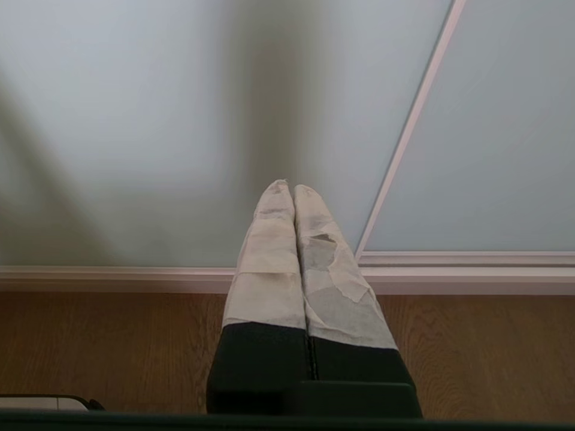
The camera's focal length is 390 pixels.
nearer of pixel (x=449, y=243) and pixel (x=401, y=197) - pixel (x=401, y=197)
range to pixel (x=437, y=39) - 397 mm
distance pixel (x=437, y=39) to pixel (x=533, y=209) - 403 mm
deeper of pixel (x=108, y=125) and pixel (x=465, y=199) - pixel (x=465, y=199)
camera range to pixel (x=250, y=110) - 454 mm
camera depth of pixel (x=533, y=209) - 665 mm
